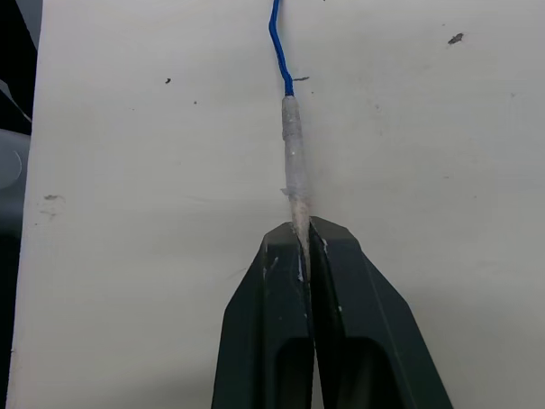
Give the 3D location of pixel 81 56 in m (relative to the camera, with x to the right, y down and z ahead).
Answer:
(-0.075, -0.058, 0.135)

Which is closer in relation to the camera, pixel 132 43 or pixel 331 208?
pixel 331 208

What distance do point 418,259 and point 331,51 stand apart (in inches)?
3.09

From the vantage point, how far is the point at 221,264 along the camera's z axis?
0.326 feet

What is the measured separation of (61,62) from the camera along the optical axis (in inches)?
5.31

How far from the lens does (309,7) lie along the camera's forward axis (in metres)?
0.136

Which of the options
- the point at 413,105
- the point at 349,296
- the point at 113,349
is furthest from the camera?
the point at 413,105

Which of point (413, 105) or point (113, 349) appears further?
point (413, 105)

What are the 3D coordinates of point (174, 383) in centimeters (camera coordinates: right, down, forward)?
(-2.5, 4.5, 8.7)

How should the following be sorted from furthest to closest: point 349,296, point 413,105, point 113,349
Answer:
point 413,105 > point 113,349 > point 349,296

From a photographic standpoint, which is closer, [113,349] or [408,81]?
[113,349]

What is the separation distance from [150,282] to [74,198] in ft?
0.130

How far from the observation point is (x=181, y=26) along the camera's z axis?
0.449ft

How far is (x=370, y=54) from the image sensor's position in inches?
4.95

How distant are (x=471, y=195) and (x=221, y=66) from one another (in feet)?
0.308

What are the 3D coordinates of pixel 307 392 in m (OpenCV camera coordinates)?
(0.006, 0.033, 0.061)

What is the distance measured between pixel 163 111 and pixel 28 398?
9.2cm

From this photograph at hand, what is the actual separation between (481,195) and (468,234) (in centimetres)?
1.4

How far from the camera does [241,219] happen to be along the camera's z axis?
0.341 ft

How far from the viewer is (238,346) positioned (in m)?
0.061

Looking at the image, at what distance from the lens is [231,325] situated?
0.065 m

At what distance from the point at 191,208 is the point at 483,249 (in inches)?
3.30

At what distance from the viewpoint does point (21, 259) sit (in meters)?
0.104
